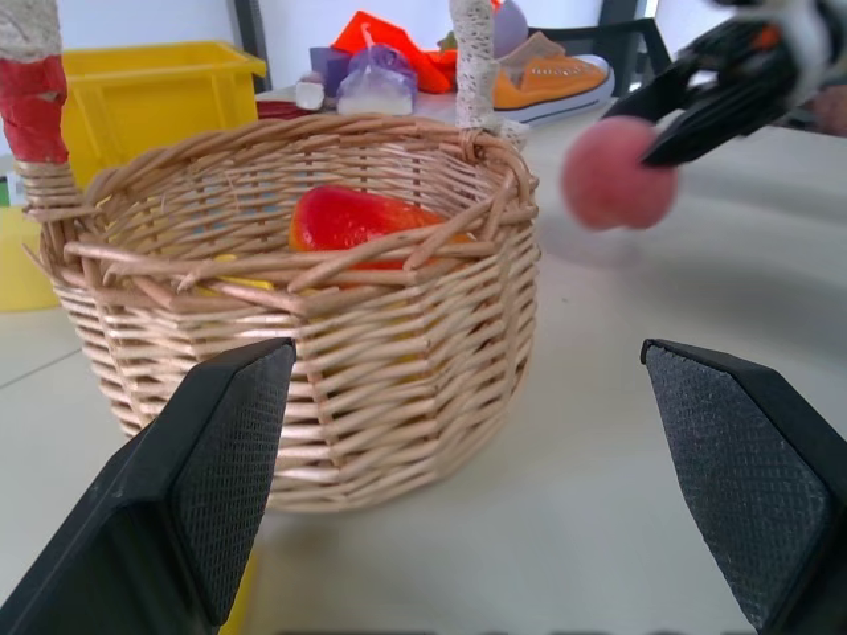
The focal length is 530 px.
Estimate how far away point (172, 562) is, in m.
0.061
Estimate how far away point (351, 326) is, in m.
0.156
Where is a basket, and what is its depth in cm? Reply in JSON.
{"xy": [332, 359], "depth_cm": 15.8}
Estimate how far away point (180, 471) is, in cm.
6.0
